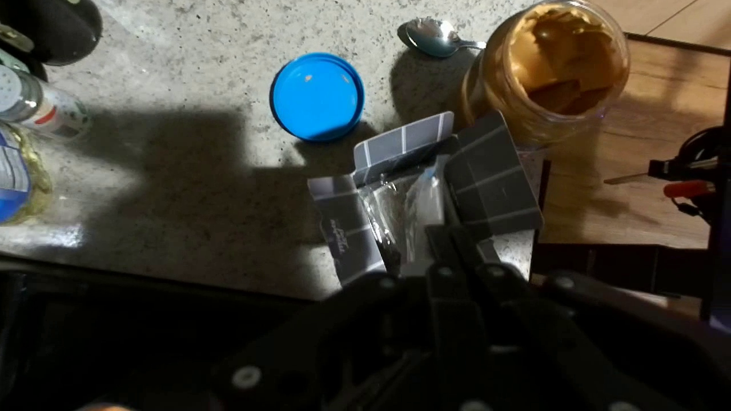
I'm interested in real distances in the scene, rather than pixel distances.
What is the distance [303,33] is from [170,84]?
0.150 metres

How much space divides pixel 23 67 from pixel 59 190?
120mm

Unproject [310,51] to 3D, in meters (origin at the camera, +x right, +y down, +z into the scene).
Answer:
(-0.063, -0.166, 0.449)

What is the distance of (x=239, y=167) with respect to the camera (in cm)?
43.9

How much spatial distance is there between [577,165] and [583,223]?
188 millimetres

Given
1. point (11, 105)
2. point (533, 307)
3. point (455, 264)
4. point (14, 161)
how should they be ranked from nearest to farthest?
point (533, 307)
point (455, 264)
point (11, 105)
point (14, 161)

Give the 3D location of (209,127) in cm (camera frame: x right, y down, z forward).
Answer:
(-16.8, -8.4, 44.0)

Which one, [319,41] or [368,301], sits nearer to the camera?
[368,301]

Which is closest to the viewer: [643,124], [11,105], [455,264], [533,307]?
[533,307]

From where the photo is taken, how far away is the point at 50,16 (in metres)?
0.399

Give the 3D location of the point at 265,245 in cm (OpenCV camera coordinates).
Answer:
(-10.7, 4.0, 43.5)

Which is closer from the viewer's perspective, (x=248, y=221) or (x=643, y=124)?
(x=248, y=221)

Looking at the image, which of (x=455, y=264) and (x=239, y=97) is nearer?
(x=455, y=264)

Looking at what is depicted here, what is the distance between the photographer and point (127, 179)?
0.432m

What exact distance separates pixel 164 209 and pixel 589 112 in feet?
1.297

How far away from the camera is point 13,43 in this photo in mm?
384

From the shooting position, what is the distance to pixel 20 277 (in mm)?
361

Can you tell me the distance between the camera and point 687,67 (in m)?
1.402

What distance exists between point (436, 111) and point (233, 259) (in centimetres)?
26.5

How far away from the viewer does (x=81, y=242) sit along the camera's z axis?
426 millimetres

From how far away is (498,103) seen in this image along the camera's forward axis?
0.292 metres

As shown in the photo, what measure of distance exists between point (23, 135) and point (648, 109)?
1615 mm

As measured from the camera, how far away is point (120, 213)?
0.430m
